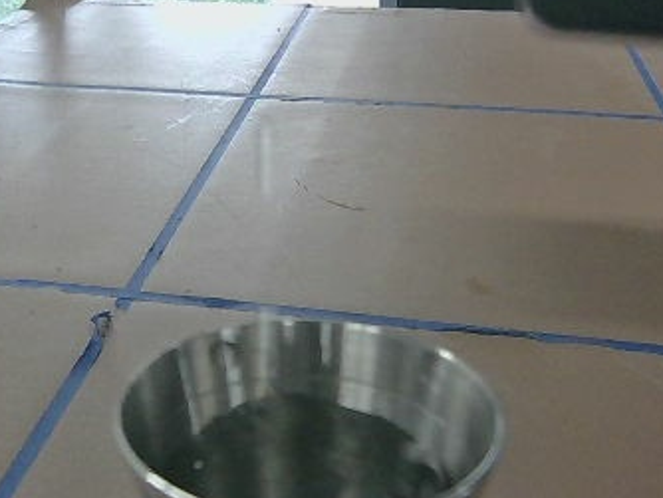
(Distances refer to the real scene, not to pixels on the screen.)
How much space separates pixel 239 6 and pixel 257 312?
804mm

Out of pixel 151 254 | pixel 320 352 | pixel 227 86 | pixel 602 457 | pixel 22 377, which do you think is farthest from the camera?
pixel 227 86

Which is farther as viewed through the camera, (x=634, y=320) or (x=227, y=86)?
(x=227, y=86)

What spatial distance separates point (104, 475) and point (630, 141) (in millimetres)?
588

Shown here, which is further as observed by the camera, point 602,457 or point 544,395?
point 544,395

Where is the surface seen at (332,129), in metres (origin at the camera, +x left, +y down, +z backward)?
(-0.001, -0.111, -0.858)

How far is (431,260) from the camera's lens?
2.099ft

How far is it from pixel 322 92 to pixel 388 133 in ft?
0.444

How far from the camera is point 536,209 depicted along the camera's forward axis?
71.8cm

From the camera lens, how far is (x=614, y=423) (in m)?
0.494

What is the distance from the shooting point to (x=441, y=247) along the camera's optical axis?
66.1 centimetres

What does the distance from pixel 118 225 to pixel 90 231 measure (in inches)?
0.83

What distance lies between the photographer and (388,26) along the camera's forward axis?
118.6cm

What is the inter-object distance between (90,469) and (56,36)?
81.8cm

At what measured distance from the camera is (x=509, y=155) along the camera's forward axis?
2.668ft

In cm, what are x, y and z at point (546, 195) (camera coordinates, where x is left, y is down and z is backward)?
(-16.6, -4.2, -74.0)

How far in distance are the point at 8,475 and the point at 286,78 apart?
64.2 centimetres

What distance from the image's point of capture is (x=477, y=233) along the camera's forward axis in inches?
26.83

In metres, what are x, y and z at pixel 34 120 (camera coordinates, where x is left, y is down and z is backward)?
(0.286, -0.124, -0.864)

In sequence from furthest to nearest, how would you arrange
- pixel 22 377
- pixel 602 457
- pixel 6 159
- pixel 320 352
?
pixel 6 159
pixel 22 377
pixel 602 457
pixel 320 352

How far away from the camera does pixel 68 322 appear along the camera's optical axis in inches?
21.84

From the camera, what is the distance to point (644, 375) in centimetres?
53.2

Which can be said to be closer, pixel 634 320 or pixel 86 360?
pixel 86 360
